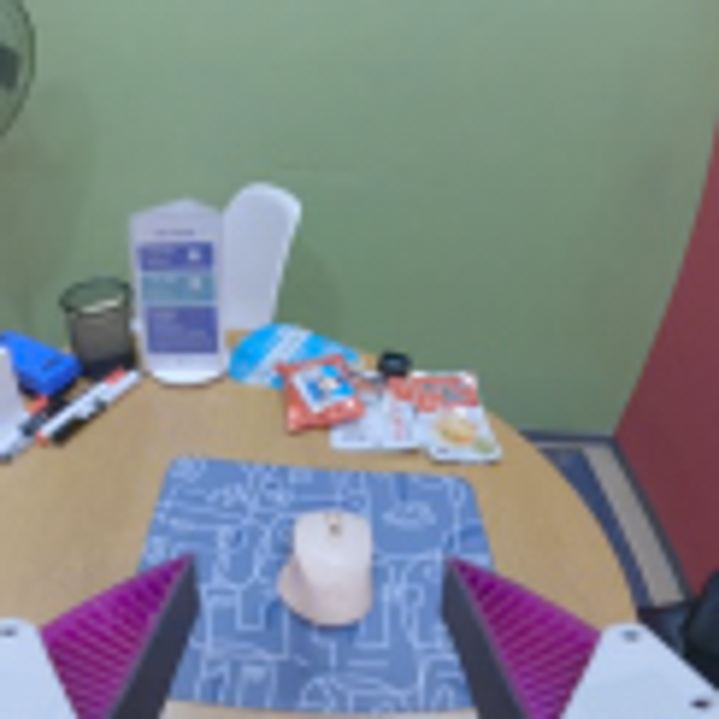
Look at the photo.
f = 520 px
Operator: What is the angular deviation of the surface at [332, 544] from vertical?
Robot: 73 degrees.
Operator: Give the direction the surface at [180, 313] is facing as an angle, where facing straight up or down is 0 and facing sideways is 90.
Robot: 85 degrees.
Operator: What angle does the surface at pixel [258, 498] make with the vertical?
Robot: 89 degrees.
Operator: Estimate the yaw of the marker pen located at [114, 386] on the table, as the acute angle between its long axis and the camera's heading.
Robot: 13 degrees.
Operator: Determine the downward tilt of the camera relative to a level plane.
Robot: 31 degrees.
